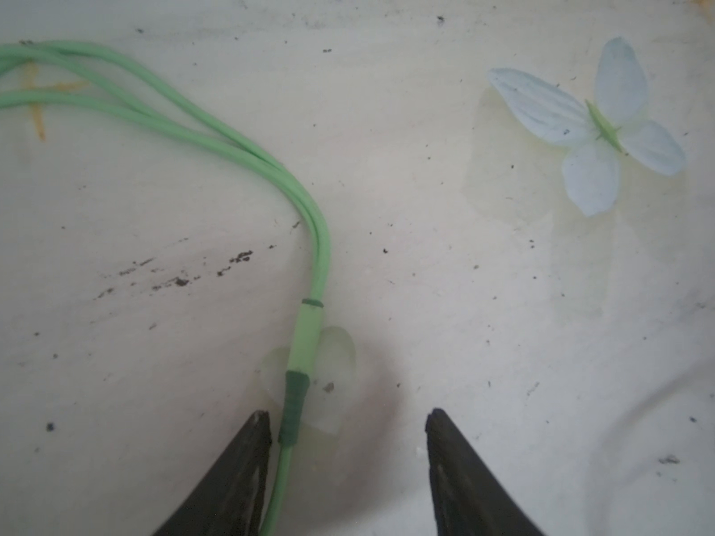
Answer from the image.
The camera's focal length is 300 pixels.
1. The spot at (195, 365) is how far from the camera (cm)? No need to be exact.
10
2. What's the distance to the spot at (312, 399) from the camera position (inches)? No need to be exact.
4
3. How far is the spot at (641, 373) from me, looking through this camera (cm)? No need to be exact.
14
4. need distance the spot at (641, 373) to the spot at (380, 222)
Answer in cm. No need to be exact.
13
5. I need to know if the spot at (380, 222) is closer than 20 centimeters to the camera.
yes
